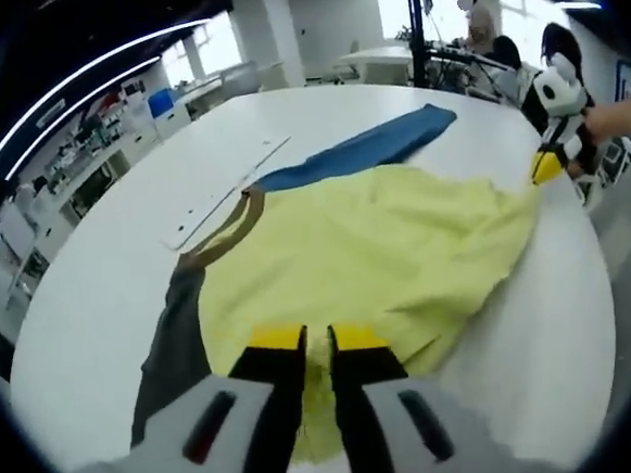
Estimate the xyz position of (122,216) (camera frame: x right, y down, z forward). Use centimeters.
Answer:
(-42.7, -4.0, 37.3)

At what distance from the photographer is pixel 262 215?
259 mm

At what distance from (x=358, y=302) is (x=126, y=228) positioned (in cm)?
43.5

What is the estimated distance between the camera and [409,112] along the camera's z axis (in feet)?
1.38

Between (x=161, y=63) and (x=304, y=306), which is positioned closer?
(x=304, y=306)

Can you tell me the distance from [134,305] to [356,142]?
1.324 feet

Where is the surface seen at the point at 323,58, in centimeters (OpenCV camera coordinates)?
(16.6, -376.3, 378.3)

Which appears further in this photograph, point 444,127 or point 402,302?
point 444,127

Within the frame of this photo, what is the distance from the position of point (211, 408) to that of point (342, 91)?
2.494 ft

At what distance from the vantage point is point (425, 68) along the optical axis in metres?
0.67

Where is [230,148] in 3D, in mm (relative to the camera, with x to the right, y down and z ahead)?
(-182, -189, 445)

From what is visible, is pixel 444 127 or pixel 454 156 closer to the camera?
pixel 454 156

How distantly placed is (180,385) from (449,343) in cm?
22.0

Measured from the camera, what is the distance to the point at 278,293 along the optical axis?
7.52 inches

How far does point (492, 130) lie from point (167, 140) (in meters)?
1.00

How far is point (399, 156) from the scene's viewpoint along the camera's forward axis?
299 mm

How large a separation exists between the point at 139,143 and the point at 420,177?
2223mm

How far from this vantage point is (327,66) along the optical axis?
3.93 m

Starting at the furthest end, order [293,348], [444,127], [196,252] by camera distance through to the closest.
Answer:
[444,127] → [196,252] → [293,348]

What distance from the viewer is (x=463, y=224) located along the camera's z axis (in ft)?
0.63

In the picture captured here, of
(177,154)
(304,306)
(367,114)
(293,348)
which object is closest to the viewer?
(293,348)

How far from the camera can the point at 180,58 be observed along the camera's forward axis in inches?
156.83

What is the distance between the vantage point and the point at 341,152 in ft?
1.09
